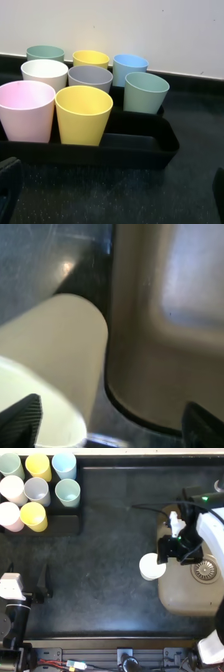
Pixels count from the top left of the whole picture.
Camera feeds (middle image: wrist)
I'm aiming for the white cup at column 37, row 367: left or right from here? left
